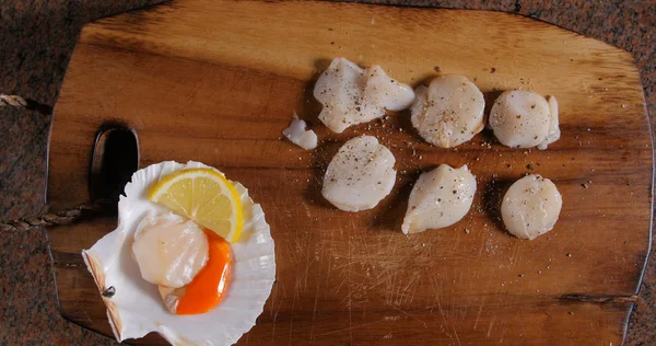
> Distance of the lemon slice from the lens?
45.4 cm
> Check whether the distance from the camera to the surface at (631, 267) is below 20 cm. Reply YES or NO.
NO
> Distance of the cutting board handle hole from the lens?
49.0 cm
> Estimate the true distance between the cutting board handle hole at (113, 160) and the lemon slice at (202, 200).
7.5 cm
> What's the camera's distance to the surface at (97, 162)?
47.8 cm
> So how far away from us is the orange scallop roe in this picture?
45.3 cm
